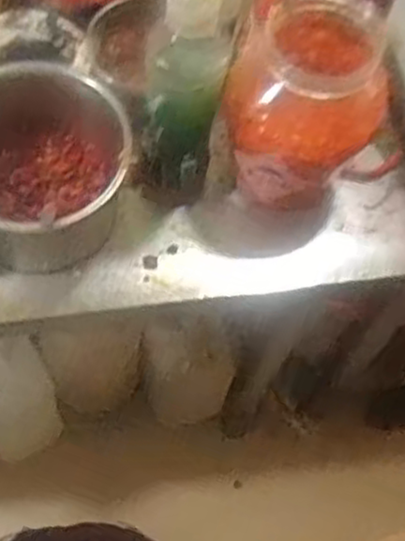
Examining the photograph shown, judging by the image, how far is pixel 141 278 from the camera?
71.3 centimetres

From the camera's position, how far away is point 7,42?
2.550 ft

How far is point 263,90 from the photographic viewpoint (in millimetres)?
644

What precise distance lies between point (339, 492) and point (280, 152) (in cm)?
101.4

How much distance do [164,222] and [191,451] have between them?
82.7 cm

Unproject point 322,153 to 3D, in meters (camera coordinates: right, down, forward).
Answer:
(0.100, -0.096, 0.665)

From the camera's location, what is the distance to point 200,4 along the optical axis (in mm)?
569

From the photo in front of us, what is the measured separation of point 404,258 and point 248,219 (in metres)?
0.156

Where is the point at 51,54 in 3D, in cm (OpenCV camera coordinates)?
(-16.6, -22.9, 80.4)

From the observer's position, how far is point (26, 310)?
2.229 feet

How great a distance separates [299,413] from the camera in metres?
1.425

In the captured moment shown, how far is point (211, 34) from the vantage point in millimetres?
593

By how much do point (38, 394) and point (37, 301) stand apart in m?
0.434

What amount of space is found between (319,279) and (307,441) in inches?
31.03

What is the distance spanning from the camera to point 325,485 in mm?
1481

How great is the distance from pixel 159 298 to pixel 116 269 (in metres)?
0.052

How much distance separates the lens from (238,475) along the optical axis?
1459 millimetres

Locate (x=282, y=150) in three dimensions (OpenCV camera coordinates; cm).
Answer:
(6.5, -9.9, 66.1)
